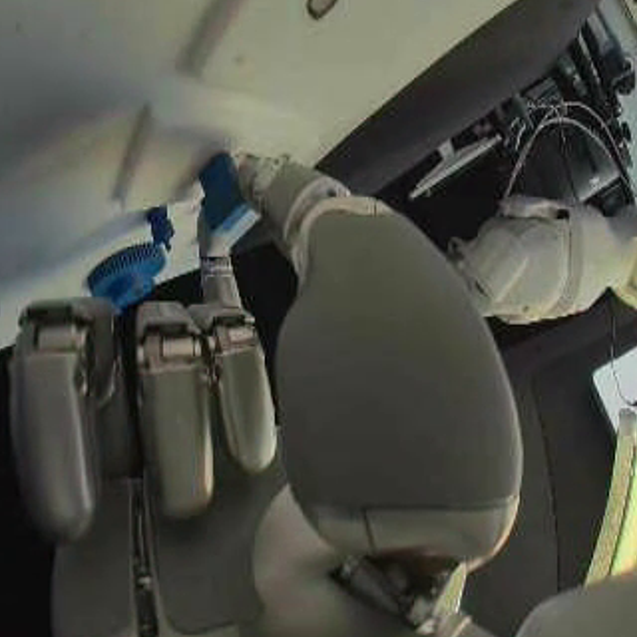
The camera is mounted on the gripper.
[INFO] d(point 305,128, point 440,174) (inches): 60
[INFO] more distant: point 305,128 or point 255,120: point 305,128
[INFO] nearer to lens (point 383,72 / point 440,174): point 383,72
